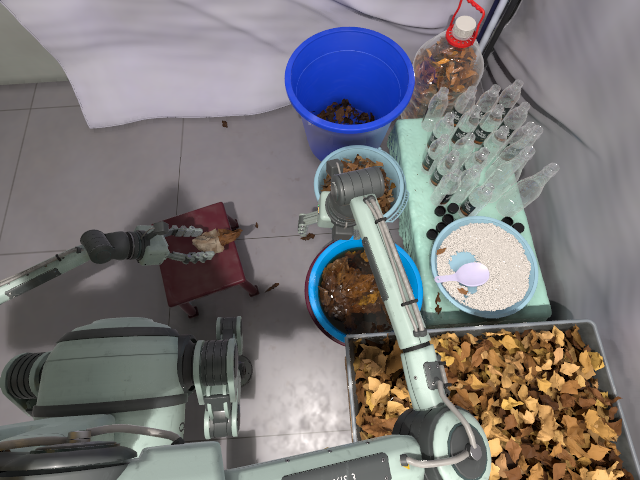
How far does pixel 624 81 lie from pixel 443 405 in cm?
83.2

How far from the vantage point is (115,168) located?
1.318m

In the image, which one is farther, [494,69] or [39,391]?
[494,69]

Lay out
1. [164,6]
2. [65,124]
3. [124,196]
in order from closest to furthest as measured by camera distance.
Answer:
[164,6]
[124,196]
[65,124]

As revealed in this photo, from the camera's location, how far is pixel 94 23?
112.9 centimetres

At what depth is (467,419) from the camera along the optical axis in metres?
0.387

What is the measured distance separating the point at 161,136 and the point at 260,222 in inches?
20.80

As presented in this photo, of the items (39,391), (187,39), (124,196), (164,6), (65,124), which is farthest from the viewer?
(65,124)

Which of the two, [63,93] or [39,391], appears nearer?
[39,391]

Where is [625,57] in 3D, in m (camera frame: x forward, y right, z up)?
(0.776, 0.659, 0.394)

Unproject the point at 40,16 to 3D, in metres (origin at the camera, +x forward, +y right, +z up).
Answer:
(1.070, -0.831, 0.665)

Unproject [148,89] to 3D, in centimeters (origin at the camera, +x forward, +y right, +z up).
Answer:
(132.3, -63.1, 55.3)

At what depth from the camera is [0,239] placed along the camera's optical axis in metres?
1.234

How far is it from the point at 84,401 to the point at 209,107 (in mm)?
1084

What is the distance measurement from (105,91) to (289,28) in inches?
27.75

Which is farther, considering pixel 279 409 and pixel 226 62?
pixel 226 62

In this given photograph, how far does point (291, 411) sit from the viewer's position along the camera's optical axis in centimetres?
104.7

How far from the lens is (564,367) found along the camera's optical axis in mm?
775

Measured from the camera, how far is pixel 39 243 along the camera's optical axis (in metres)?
1.227

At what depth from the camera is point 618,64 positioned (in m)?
0.794

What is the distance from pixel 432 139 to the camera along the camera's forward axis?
3.556 ft

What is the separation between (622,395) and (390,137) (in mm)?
945

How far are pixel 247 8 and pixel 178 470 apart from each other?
1226mm
